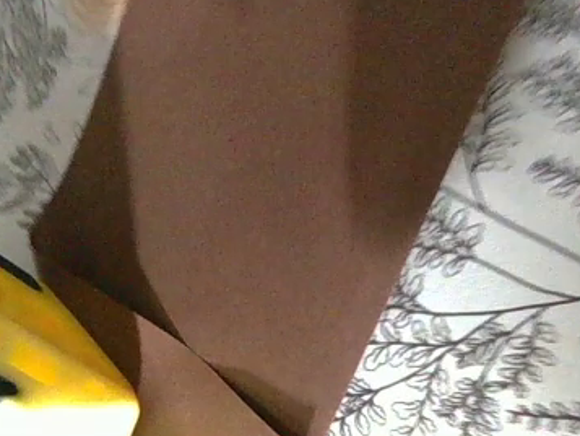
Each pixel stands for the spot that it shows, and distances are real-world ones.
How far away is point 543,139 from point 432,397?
4.8 cm

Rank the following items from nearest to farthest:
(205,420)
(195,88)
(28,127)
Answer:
(205,420) < (195,88) < (28,127)

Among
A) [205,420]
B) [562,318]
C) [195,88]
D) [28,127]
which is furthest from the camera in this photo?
[28,127]

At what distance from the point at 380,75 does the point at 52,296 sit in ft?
0.29

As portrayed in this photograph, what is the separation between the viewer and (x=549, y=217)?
0.10m

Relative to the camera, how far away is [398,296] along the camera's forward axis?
0.378 ft

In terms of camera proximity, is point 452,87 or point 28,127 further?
point 28,127

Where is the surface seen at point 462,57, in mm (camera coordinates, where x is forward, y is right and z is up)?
(117, 31, 28)

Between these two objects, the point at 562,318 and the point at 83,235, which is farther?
the point at 83,235

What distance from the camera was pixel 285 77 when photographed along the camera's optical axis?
13.5cm

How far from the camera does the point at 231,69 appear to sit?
0.14 metres

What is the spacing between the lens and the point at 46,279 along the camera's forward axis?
0.533 feet

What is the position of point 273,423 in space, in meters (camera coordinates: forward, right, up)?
(0.120, -0.003, -0.040)

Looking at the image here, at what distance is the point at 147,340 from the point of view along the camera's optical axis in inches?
5.48

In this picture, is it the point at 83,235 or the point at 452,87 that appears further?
the point at 83,235

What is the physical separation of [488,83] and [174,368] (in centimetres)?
8.3

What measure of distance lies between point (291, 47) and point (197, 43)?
0.085ft

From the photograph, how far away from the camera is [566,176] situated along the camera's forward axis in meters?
0.10

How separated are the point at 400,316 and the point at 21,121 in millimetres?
122

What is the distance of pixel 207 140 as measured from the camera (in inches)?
5.64

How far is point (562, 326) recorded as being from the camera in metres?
0.10

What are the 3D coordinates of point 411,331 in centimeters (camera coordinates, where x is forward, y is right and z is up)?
(11.3, 2.2, -2.0)

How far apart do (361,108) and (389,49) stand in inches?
0.47
